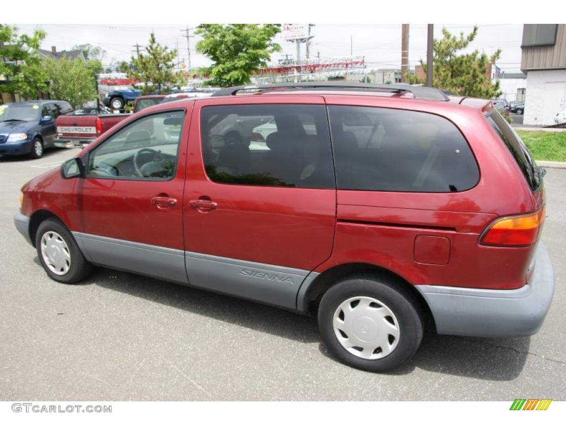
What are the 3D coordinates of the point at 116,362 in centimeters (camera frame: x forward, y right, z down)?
(315, -113, 102)

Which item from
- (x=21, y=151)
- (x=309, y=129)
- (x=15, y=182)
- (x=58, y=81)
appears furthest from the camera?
(x=58, y=81)

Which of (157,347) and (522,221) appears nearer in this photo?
(522,221)

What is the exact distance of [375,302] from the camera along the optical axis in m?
2.93

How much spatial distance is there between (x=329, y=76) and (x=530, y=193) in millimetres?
33341

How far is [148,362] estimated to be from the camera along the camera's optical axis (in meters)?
3.16

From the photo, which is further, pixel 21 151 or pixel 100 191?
pixel 21 151

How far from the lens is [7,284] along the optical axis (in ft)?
14.7

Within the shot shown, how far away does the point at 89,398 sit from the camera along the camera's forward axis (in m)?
2.80

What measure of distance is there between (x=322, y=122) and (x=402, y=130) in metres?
0.52

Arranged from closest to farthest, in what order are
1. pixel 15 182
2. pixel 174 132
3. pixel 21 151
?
pixel 174 132, pixel 15 182, pixel 21 151

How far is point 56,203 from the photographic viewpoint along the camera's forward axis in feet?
14.0

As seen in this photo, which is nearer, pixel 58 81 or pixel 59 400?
pixel 59 400

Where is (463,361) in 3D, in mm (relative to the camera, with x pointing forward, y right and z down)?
(3156, 1228, 1018)

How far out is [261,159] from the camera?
3.25 metres

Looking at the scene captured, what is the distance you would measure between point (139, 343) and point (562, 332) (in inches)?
124

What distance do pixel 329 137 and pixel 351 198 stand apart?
1.49 ft

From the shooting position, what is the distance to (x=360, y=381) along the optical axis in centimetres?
295

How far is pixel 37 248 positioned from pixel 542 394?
4.41 metres

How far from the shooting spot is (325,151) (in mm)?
3039

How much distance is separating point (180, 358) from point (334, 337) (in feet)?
3.51

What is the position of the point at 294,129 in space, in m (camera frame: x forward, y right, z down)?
(3.17, 0.08, -0.56)

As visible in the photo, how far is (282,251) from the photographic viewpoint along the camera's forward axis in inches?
124
